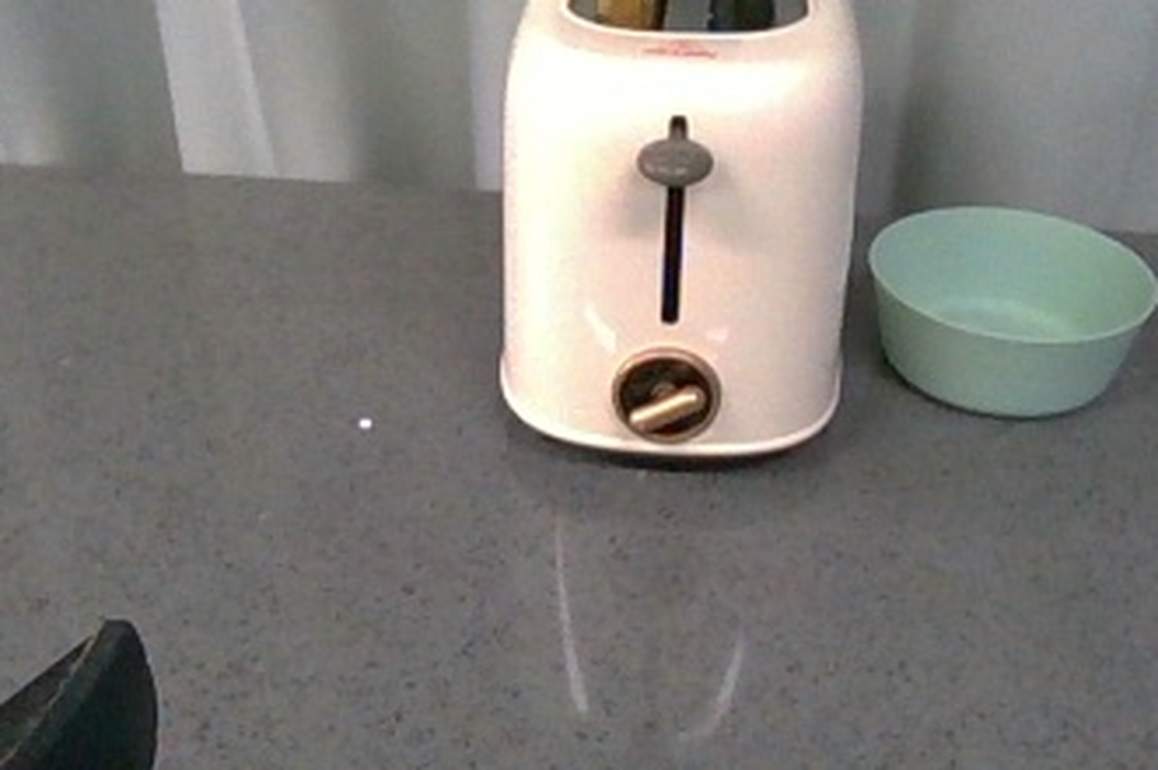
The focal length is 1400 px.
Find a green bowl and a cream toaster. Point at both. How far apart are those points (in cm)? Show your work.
Green bowl: at (1068, 299), depth ≈ 62.9 cm
Cream toaster: at (680, 155), depth ≈ 44.4 cm
Gap across the image ≈ 19.3 cm
Depth gap = 62.9 − 44.4 = 18.5 cm
Distance = √(gap across the image² + depth gap²) = √(19.3² + 18.5²) = 26.7 cm
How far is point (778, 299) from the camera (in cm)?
49.1
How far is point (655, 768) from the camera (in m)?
0.412
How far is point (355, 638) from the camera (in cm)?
46.2
